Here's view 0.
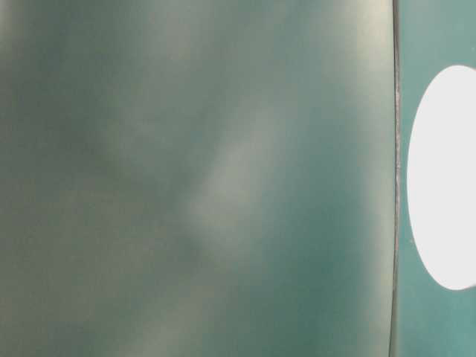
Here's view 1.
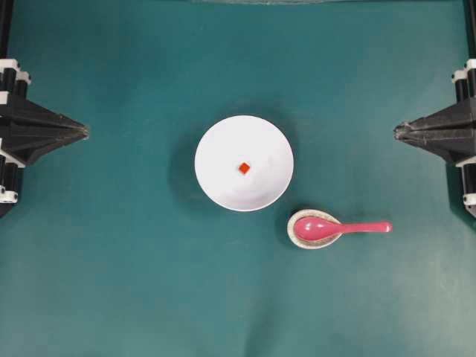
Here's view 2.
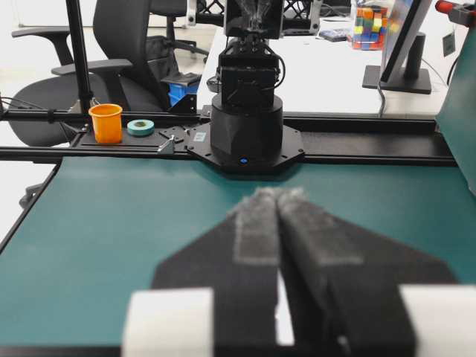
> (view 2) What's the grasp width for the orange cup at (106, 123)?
2.0in.
